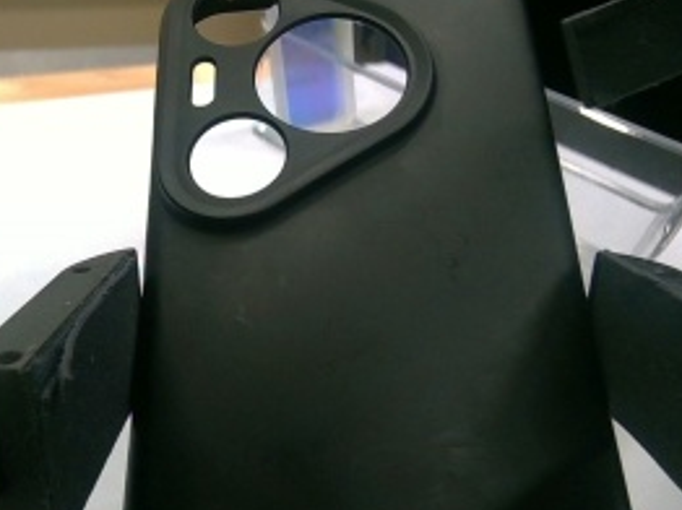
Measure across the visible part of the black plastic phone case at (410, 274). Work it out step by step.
Actual size ≈ 6.7 cm
Edges: (146, 273), (578, 275)
Apparent size = √((578 - 146)² + (275 - 273)²) = 432 px
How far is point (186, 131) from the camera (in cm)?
9.5
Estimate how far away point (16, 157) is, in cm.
31.1
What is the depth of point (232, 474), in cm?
7.9
